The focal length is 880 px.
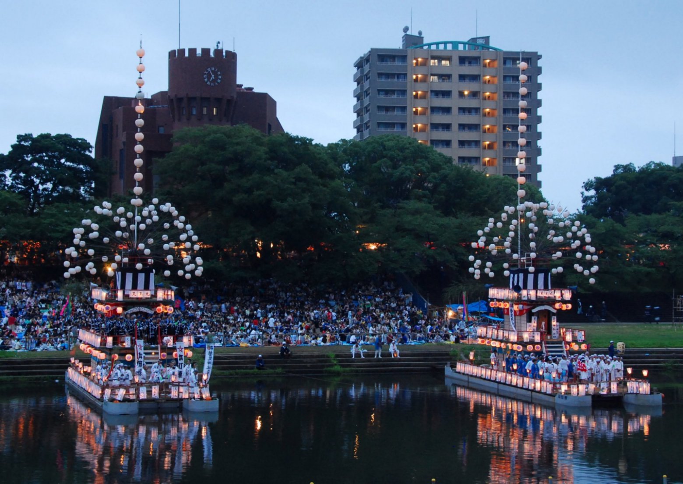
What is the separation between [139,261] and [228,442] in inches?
528

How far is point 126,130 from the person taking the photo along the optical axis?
77688 mm

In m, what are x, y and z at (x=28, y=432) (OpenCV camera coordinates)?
(-10.65, 6.45, 29.97)

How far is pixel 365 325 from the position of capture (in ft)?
177

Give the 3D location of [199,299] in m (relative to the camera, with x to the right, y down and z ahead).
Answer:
(-9.29, 3.77, 57.81)

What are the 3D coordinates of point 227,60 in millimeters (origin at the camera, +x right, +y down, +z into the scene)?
(-9491, -15102, 73375)

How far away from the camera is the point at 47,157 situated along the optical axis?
68250 mm

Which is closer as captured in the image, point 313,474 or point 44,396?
point 313,474

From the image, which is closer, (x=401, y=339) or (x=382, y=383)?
(x=382, y=383)

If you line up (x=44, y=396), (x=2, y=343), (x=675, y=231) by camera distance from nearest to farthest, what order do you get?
1. (x=44, y=396)
2. (x=2, y=343)
3. (x=675, y=231)

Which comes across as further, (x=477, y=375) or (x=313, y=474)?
(x=477, y=375)

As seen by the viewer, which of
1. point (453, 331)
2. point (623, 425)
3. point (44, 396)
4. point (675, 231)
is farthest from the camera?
point (675, 231)

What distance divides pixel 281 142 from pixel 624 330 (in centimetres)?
2714

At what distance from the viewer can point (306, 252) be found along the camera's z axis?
6253 cm

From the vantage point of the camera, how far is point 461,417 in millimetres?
33844

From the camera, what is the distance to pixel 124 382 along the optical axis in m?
34.1

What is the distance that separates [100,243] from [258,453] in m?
34.3

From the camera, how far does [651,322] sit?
66438 mm

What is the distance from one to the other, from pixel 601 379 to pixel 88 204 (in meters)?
40.9

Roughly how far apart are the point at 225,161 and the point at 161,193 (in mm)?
5161

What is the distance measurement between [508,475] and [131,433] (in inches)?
515

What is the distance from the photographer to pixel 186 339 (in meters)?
37.2

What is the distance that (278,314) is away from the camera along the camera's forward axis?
54844mm
